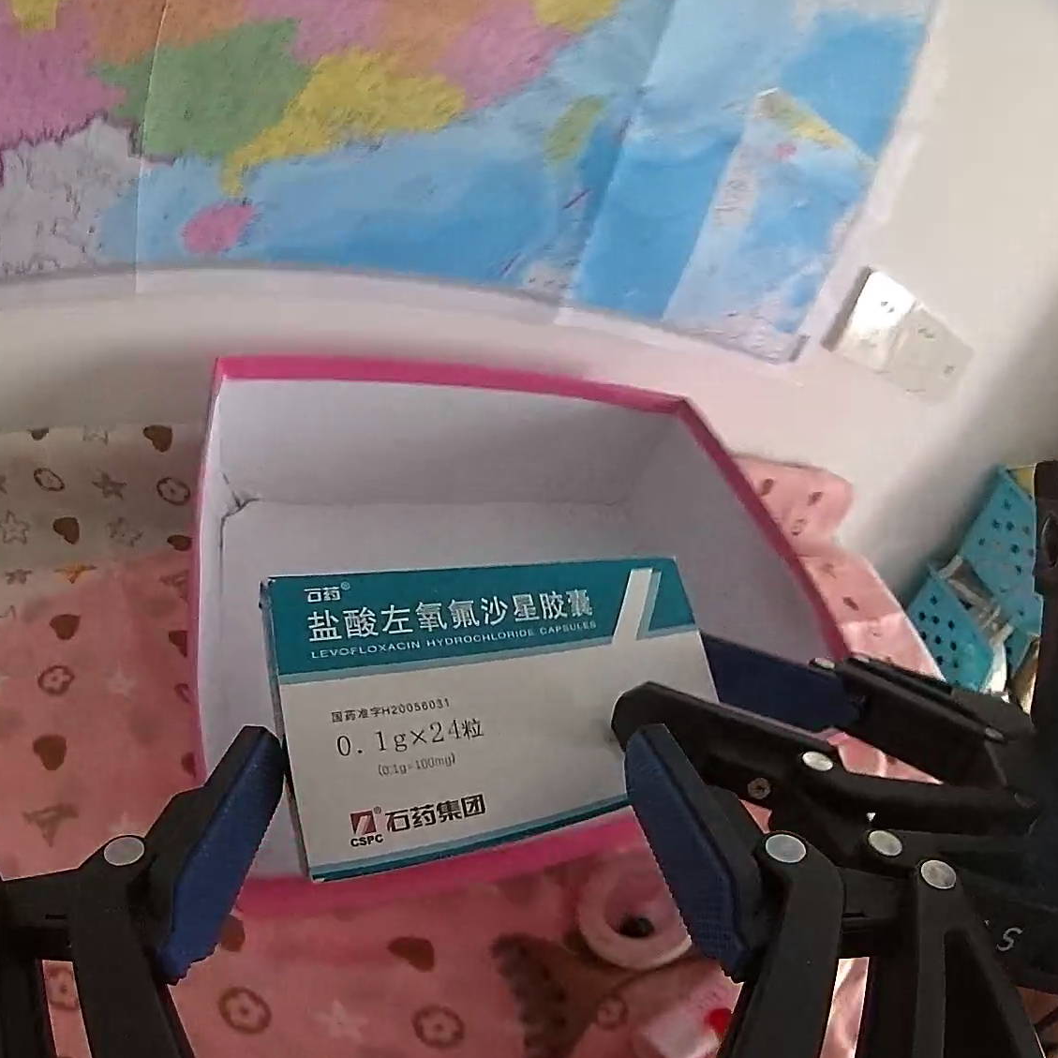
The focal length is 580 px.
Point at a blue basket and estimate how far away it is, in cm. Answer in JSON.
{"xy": [934, 615], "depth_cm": 72.4}
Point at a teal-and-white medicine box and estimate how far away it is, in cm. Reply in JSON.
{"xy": [445, 707], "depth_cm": 12.2}
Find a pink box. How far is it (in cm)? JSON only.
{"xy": [331, 462], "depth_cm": 32.5}
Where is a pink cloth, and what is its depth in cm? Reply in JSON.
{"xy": [29, 733], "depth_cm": 21.8}
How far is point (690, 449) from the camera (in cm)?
34.9
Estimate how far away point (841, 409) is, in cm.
43.6
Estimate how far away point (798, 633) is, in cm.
27.5
